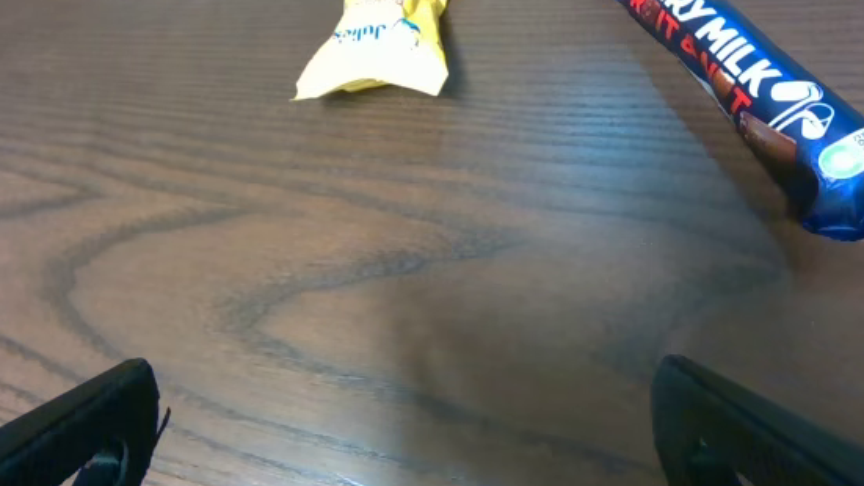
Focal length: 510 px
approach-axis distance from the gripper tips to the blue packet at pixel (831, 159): 68 mm.
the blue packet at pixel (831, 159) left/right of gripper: Right.
